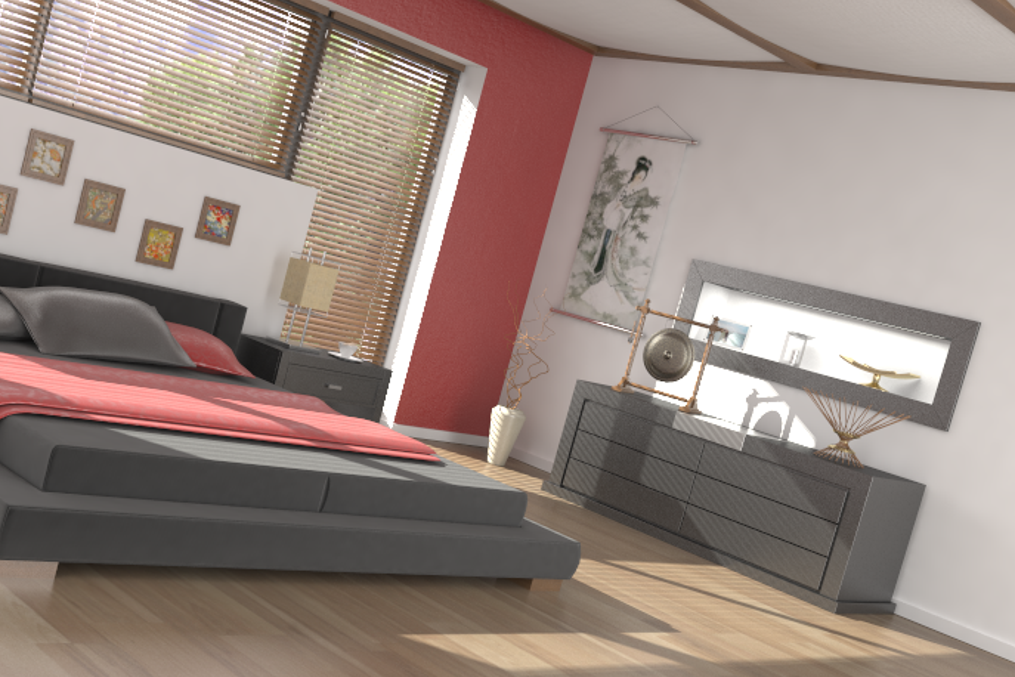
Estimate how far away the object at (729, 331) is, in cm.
694.4
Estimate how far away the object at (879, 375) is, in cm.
632.4
